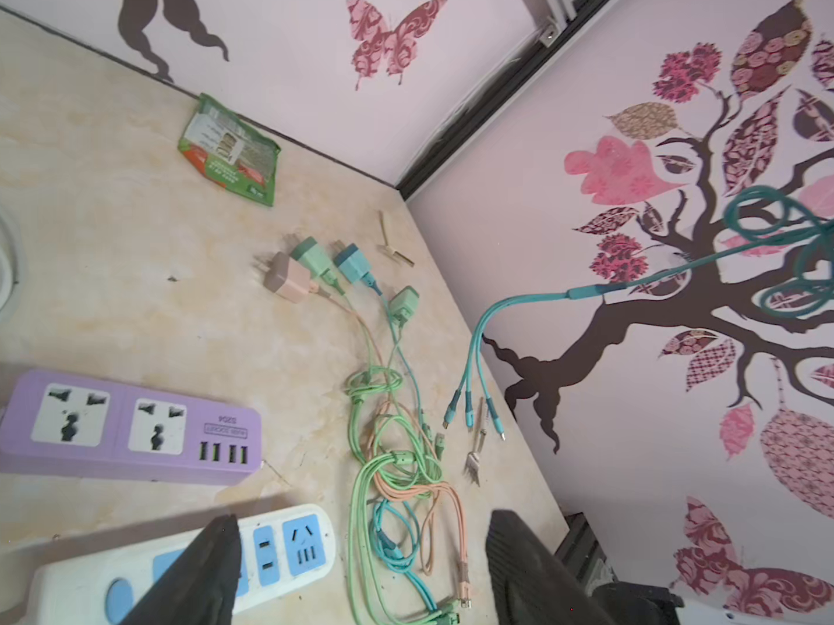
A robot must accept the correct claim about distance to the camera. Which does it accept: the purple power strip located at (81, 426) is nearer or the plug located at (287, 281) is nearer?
the purple power strip is nearer

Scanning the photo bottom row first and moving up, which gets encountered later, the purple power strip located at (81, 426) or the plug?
the plug

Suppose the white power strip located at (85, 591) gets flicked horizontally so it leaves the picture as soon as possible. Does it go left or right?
left

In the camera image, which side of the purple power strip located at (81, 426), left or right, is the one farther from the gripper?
left

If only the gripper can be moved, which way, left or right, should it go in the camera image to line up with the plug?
left

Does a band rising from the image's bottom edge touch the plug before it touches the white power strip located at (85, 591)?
no

